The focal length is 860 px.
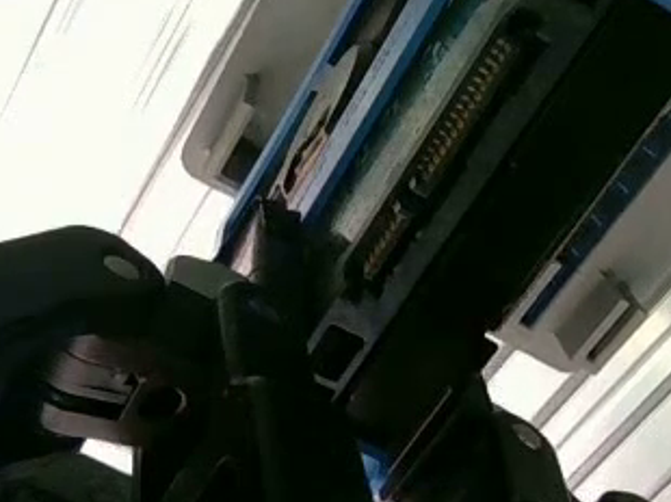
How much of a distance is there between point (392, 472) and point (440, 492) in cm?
1.1

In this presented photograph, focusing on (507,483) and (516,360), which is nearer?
(507,483)

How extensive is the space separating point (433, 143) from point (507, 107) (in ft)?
0.039

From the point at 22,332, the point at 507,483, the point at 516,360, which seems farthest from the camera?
the point at 516,360

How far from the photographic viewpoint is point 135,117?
0.354 metres

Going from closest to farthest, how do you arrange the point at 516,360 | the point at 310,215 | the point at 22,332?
the point at 22,332 → the point at 310,215 → the point at 516,360

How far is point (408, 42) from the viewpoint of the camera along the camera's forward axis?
15.6cm

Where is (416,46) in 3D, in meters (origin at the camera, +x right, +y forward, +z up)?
(0.014, 0.155, 0.035)

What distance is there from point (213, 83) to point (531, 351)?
185mm

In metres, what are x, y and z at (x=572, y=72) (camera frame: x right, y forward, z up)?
(0.030, 0.114, 0.023)

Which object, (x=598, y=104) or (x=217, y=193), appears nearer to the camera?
(x=598, y=104)

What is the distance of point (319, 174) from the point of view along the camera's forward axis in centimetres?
17.2

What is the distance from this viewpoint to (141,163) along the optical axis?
1.188 ft

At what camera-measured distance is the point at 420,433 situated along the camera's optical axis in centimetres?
13.2

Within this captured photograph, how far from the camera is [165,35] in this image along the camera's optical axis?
343 millimetres

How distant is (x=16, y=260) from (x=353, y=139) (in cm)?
7.6

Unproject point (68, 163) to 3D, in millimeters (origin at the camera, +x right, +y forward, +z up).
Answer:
(-112, 361, 36)

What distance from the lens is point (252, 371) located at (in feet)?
0.327

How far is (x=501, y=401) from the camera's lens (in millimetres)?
416

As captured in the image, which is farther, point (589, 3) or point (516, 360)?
point (516, 360)

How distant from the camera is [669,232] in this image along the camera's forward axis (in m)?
0.378

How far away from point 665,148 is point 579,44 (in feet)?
0.801

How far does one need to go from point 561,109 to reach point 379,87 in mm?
50
